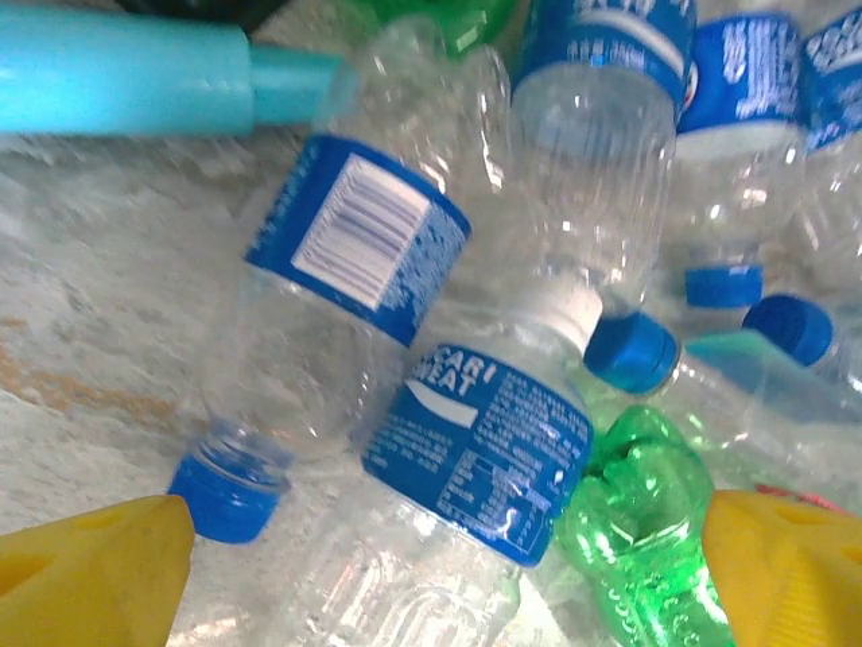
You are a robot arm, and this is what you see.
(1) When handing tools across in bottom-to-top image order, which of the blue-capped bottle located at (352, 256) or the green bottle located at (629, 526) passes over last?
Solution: The blue-capped bottle.
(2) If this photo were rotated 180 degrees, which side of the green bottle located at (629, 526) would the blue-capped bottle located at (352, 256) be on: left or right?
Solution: Right.
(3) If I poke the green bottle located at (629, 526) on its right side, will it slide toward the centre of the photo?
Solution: Yes.
